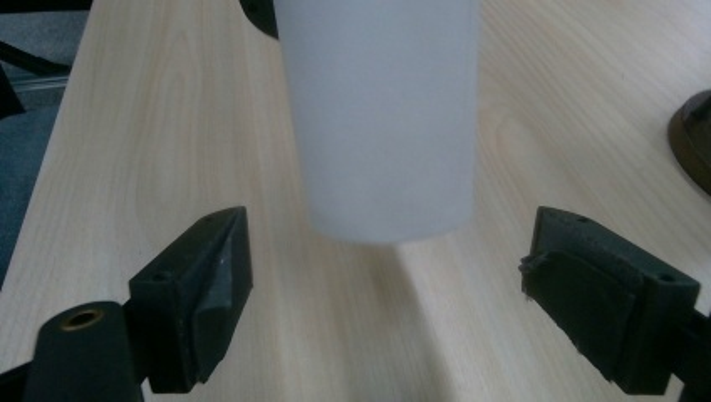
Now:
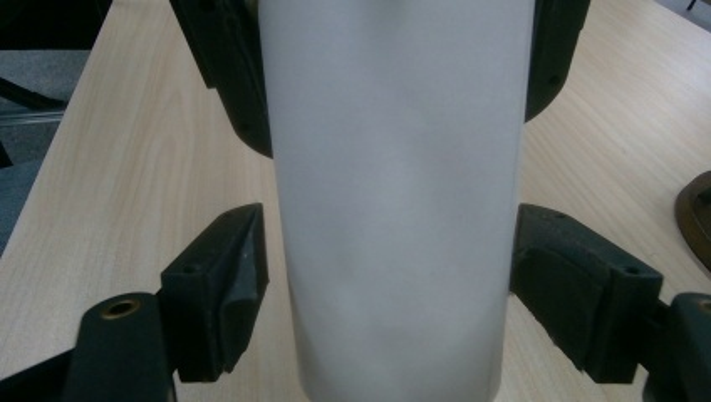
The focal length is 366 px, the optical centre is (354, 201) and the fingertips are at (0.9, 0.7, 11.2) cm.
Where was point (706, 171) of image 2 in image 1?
[702, 91]
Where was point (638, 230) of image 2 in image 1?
[629, 147]
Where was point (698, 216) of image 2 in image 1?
[689, 132]
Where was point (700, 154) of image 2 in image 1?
[700, 77]
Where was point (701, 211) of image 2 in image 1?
[693, 127]
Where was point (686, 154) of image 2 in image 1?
[686, 77]
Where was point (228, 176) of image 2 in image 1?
[236, 106]
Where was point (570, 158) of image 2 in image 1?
[567, 83]
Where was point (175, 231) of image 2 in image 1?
[190, 169]
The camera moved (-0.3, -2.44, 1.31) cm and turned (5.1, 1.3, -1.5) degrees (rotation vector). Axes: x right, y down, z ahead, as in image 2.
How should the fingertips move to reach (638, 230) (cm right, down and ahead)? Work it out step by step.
Same point in image 1: (629, 147)
Lens distortion: small
Corrected for the turn = (629, 147) rotated by (-5.1, -1.3, 1.5) degrees = (615, 187)
Disparity in y = 187 - 230 = -43 px
Pixels from centre = 187 - 201 = -14 px
Depth = (focal length * move down - pixels from centre * move ahead) / disparity = (366 * (-2.44) - (-14) * 1.31) / (-43) = (-893.04 - (-18.34)) / (-43) = -874.7 / (-43) = 20.3 cm
Right of the camera = (x - centre x) * depth / focal length = (638 - 354) * 20.3 / 366 = 15.8 cm
Down from the camera = (y - centre y) * depth / focal length = (230 - 201) * 20.3 / 366 = 1.6 cm
From the fingertips = (right, down, depth) - fingertips = (15.8, 1.6, 20.3) - (0.9, 0.7, 11.2) = (14.9, 0.9, 9.1) cm
If I closed now, would that point be between the fingertips? no
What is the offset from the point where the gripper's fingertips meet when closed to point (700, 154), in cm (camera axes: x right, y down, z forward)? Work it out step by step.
Same point in image 1: (700, 77)
Lens distortion: small
Corrected for the turn = (700, 77) rotated by (-5.1, -1.3, 1.5) degrees = (679, 123)
Disparity in y = 123 - 154 = -31 px
Pixels from centre = 123 - 201 = -78 px
Depth = (focal length * move down - pixels from centre * move ahead) / disparity = (366 * (-2.44) - (-78) * 1.31) / (-31) = (-893.04 - (-102.18)) / (-31) = -790.86 / (-31) = 25.5 cm
Right of the camera: about 24.3 cm
Down from the camera: about -3.3 cm
From the fingertips = (right, down, depth) - fingertips = (24.3, -3.3, 25.5) - (0.9, 0.7, 11.2) = (23.4, -4.0, 14.3) cm
If I closed now, would that point be between the fingertips? no
